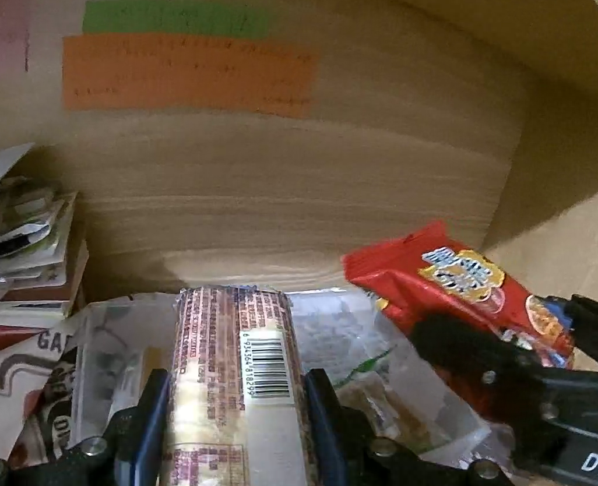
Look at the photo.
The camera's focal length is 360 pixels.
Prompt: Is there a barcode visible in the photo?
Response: Yes, a barcode is visible on the long wrapped pack.

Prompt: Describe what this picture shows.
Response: Black gripper fingers are around a long wrapped pack in front of a clear plastic container, with a red snack packet to the right, a stack of papers or booklets to the left and a wood-grain wall behind.

Prompt: Less than 6 cm between the lens and the long biscuit pack near (235, 424)?
Response: No.

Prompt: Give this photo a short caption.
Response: Gripper and packaged snacks in a wooden compartment

